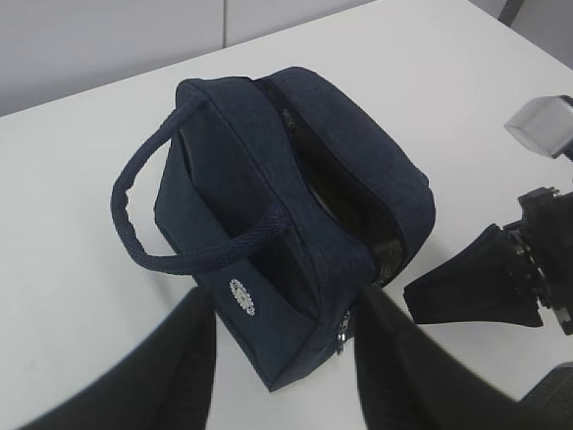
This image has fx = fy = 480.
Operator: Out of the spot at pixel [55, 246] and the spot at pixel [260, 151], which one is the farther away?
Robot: spot at pixel [55, 246]
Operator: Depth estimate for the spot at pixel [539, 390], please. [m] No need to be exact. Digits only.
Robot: 0.46
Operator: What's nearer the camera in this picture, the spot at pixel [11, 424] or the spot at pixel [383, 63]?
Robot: spot at pixel [11, 424]
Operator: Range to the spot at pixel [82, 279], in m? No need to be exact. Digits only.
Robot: 0.45
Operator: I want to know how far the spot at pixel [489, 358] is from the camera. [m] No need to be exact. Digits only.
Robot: 0.46
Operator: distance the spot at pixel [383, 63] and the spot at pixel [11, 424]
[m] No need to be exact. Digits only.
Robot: 0.61
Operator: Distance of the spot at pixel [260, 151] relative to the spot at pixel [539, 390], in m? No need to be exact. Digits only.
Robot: 0.36
